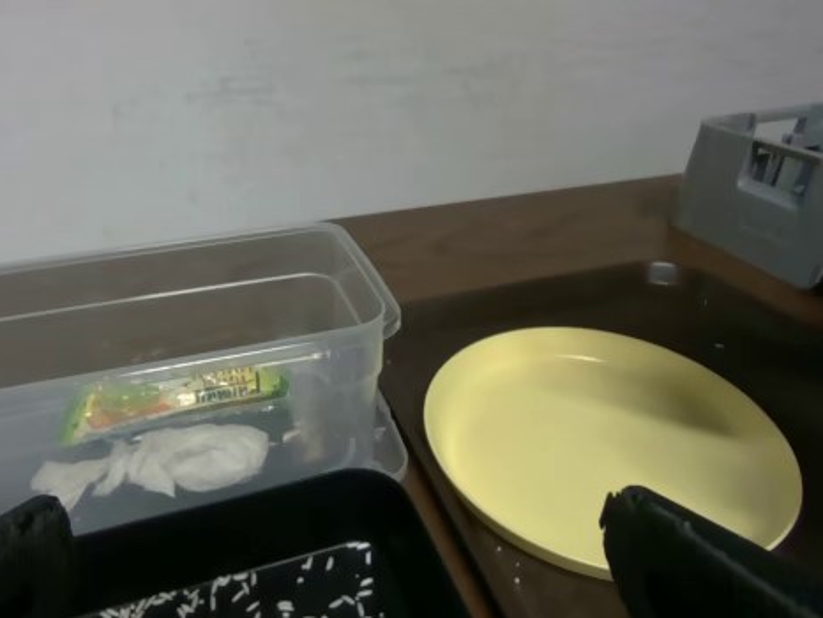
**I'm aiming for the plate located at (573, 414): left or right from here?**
right

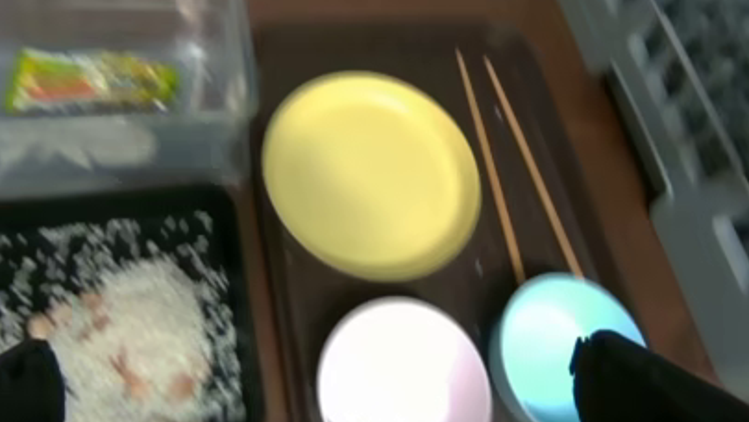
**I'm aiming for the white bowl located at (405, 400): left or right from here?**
right

